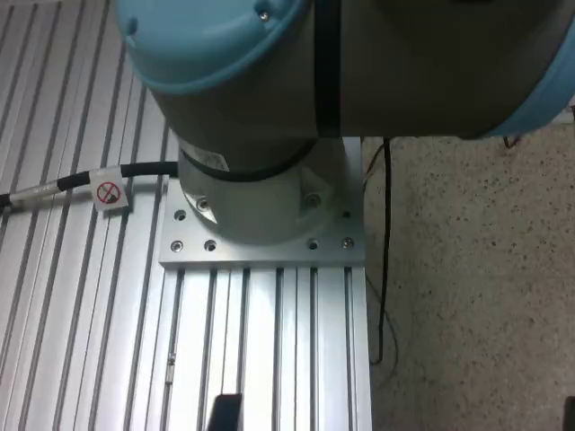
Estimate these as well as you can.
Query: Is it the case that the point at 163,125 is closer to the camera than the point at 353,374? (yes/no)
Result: No.
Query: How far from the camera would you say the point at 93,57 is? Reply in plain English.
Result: Somewhere near 24.3 in.
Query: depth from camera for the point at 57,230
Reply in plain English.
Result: Depth: 20.7 in.
